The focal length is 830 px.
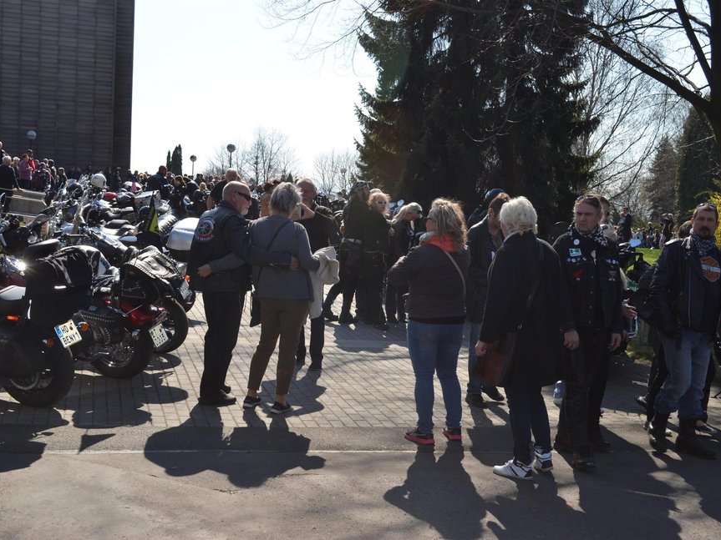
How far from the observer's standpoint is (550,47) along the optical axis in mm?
10989

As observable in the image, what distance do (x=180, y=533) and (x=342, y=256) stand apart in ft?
24.9

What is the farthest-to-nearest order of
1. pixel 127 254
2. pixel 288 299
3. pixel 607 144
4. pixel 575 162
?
1. pixel 607 144
2. pixel 575 162
3. pixel 127 254
4. pixel 288 299

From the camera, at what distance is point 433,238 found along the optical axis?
616 centimetres

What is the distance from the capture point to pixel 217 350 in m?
6.90

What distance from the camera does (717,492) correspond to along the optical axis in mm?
5521

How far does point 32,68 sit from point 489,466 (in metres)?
60.0

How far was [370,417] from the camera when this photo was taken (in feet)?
22.8

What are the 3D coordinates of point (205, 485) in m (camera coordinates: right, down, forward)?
(-0.95, 1.31, 5.04)

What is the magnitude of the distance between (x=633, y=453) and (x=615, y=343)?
1070 mm

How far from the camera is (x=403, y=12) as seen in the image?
15697mm

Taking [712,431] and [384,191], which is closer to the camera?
[712,431]

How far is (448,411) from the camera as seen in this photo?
6339 millimetres

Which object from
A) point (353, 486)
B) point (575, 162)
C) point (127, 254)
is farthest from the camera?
point (575, 162)

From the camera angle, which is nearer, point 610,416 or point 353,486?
point 353,486

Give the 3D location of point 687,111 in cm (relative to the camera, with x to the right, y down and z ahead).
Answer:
(570, -277, 1439)

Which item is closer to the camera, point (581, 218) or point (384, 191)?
point (581, 218)

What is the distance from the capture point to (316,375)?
27.9 ft

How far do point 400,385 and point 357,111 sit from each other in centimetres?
1795

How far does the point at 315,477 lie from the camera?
532cm

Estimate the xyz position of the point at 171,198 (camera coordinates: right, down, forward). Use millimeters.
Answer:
(-3760, -1431, 16498)

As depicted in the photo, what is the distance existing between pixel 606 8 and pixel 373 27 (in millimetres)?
7502

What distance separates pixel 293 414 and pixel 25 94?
57.7 metres
